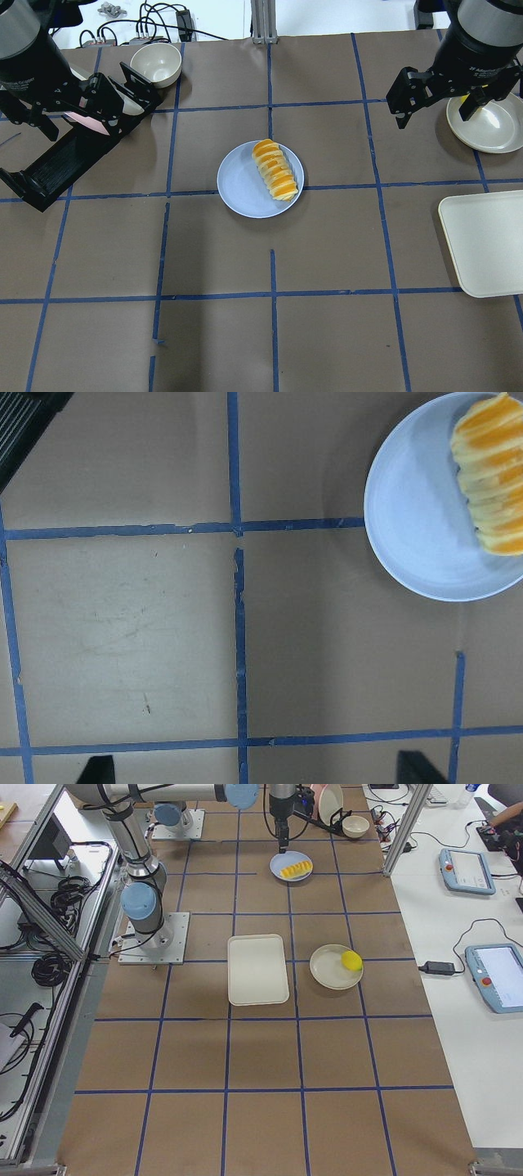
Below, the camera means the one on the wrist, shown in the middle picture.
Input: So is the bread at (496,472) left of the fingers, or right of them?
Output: Right.
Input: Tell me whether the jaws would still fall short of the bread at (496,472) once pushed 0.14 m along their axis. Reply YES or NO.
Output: YES.
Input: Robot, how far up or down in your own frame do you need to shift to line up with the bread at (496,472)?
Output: 0.142 m up.
